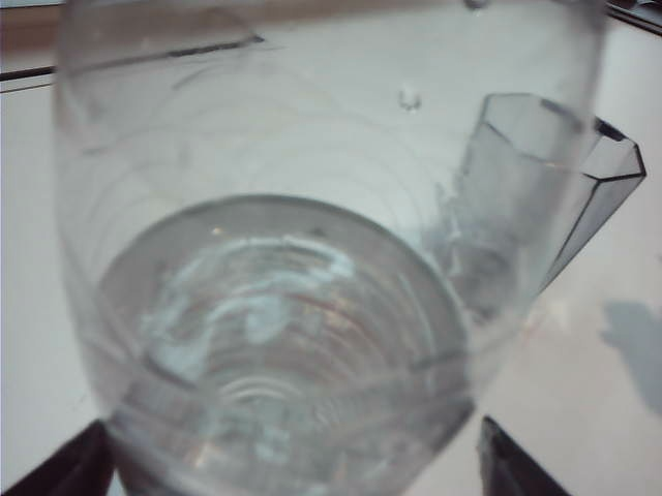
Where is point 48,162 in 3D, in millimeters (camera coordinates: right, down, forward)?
(-182, -54, 294)

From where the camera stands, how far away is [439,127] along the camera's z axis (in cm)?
43.5

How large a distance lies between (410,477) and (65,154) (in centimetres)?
28.0

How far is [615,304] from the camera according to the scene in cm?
29.8

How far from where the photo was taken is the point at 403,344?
26.1 cm

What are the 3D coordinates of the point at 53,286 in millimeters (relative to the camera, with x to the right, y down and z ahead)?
(-139, 18, 229)

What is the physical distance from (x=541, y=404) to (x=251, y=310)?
6.12 inches

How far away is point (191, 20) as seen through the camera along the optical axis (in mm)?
497

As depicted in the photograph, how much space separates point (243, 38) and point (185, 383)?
0.398 m

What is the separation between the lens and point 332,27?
1.890 feet

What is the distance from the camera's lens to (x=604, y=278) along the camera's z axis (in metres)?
0.315

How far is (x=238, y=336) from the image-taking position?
244mm

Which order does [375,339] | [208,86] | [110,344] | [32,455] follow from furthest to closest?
[208,86] → [375,339] → [110,344] → [32,455]

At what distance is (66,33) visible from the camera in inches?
16.56

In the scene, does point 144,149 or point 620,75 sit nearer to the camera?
point 144,149

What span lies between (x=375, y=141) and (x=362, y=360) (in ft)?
0.696

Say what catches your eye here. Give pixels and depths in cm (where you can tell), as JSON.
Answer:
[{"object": "bottle", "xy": [280, 311], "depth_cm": 26.0}, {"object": "smoky faceted mug", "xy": [538, 176]}]

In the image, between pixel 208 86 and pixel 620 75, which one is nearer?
pixel 208 86
